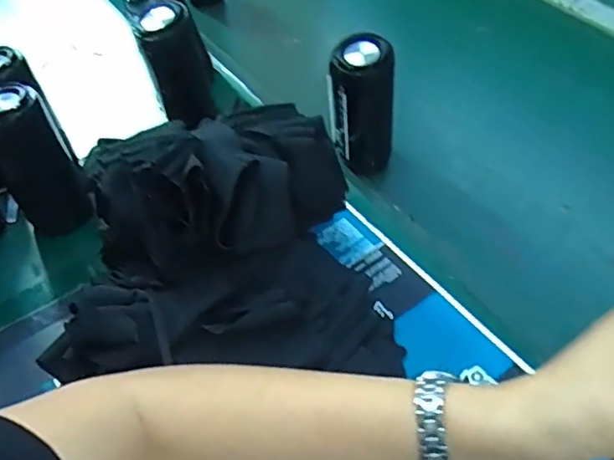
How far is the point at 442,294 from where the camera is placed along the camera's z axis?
52.6cm

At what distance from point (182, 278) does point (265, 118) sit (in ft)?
0.516

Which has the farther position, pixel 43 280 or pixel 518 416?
pixel 43 280

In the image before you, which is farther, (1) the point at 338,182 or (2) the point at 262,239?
(1) the point at 338,182

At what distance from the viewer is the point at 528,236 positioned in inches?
22.51

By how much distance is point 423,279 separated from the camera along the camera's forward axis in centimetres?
53.8

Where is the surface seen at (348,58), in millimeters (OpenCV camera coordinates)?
(39, -162, 548)

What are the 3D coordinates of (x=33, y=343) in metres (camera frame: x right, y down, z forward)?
(-0.240, 0.099, 0.510)

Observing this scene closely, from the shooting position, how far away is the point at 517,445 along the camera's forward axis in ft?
0.880

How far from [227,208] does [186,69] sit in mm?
271

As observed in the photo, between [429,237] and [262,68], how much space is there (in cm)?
44.3

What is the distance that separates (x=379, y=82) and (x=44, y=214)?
1.209ft

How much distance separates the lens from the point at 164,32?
576mm

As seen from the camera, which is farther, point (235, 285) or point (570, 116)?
point (570, 116)

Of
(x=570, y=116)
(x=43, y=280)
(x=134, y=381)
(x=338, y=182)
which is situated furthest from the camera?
(x=570, y=116)

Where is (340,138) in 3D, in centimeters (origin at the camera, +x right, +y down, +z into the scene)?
(3.6, -9.9, 62.5)

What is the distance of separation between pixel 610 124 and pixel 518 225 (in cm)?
19.9

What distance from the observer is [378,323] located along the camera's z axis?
0.505 meters

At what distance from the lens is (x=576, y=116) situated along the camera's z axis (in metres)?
0.684

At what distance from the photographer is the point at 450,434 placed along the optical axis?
11.01 inches

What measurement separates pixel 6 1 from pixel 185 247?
0.656 m

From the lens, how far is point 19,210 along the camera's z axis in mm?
604

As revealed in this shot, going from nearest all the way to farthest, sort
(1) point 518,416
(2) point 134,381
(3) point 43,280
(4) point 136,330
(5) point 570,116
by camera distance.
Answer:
(1) point 518,416 → (2) point 134,381 → (4) point 136,330 → (3) point 43,280 → (5) point 570,116
